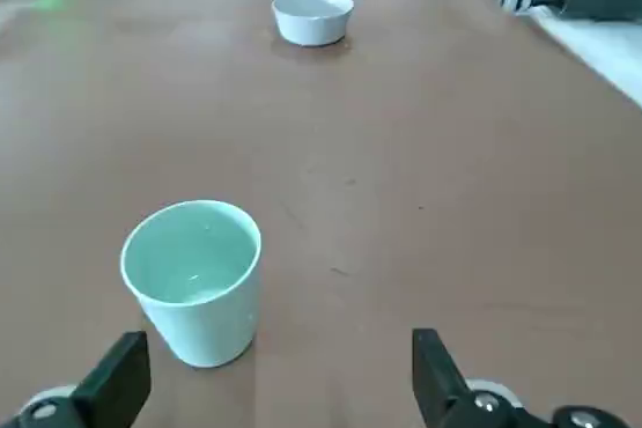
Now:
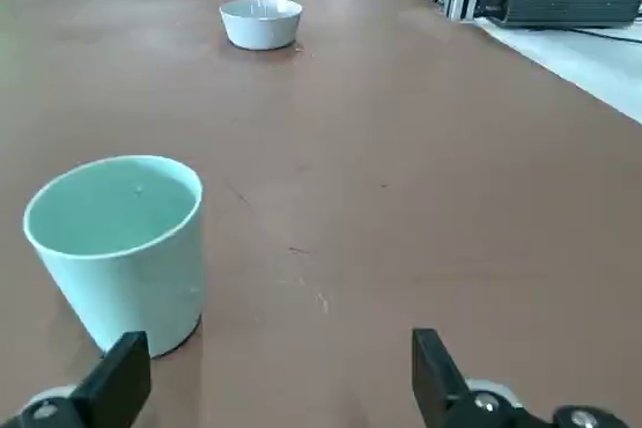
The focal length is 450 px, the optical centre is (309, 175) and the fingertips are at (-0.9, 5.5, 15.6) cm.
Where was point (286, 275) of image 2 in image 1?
[328, 296]
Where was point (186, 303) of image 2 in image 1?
[244, 326]
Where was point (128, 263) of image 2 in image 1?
[206, 308]
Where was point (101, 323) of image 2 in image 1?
[184, 347]
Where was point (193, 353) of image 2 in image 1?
[248, 366]
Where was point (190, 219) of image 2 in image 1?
[251, 271]
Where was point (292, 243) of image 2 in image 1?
[334, 264]
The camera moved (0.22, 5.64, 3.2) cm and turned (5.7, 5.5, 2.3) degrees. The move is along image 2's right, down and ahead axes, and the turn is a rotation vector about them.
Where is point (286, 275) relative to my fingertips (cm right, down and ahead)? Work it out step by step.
Same point in image 1: (328, 296)
Lens distortion: small
With the camera's turn undone = (328, 296) rotated by (-5.7, -5.5, -2.3) degrees = (291, 345)
Shift in y = 345 - 275 = 70 px
Pixels from centre = 345 - 175 = 170 px
Depth = (focal length × move down - pixels from centre × move ahead) / shift = (450 × 5.64 - 170 × 3.2) / 70 = (2538 - 544) / 70 = 1994 / 70 = 28.5 cm
Right of the camera = (x - centre x) × depth / focal length = (286 - 309) × 28.5 / 450 = -1.5 cm
Down from the camera = (y - centre y) × depth / focal length = (275 - 175) × 28.5 / 450 = 6.3 cm
Offset = (right, down, depth) - fingertips = (-1.5, 6.3, 28.5) - (-0.9, 5.5, 15.6) = (-0.6, 0.8, 12.9) cm
Between the fingers? no
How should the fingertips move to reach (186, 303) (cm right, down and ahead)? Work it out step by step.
Same point in image 1: (244, 326)
Lens distortion: small
With the camera's turn undone = (244, 326) rotated by (-5.7, -5.5, -2.3) degrees = (203, 385)
Shift in y = 385 - 303 = 82 px
Pixels from centre = 385 - 175 = 210 px
Depth = (focal length × move down - pixels from centre × move ahead) / shift = (450 × 5.64 - 210 × 3.2) / 82 = (2538 - 672) / 82 = 1866 / 82 = 22.8 cm
Right of the camera = (x - centre x) × depth / focal length = (186 - 309) × 22.8 / 450 = -6.2 cm
Down from the camera = (y - centre y) × depth / focal length = (303 - 175) × 22.8 / 450 = 6.5 cm
Offset = (right, down, depth) - fingertips = (-6.2, 6.5, 22.8) - (-0.9, 5.5, 15.6) = (-5.3, 1.0, 7.2) cm
Between the fingers? no
